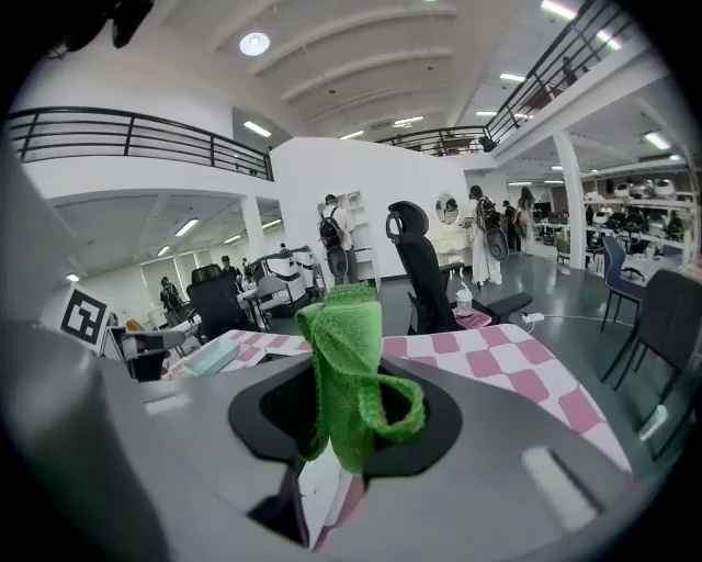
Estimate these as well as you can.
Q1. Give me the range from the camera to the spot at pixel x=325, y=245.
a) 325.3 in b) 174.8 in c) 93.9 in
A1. c)

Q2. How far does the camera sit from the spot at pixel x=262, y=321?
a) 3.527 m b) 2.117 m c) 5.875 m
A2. b)

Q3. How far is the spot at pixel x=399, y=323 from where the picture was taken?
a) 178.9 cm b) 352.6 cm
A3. a)

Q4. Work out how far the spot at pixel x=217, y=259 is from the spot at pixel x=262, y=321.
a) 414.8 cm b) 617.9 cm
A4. a)

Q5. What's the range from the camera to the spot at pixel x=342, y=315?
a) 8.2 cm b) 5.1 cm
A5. a)

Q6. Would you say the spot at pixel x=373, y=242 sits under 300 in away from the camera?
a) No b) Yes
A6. b)

